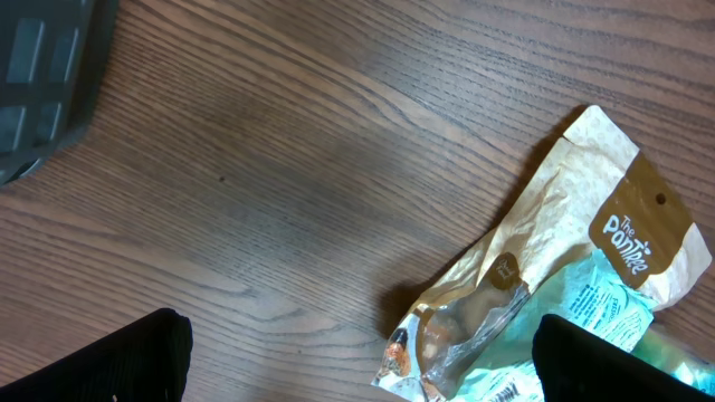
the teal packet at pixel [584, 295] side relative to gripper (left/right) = right
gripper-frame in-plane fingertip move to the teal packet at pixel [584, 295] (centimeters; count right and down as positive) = [13, 6]
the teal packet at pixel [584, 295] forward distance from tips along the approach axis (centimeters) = 9
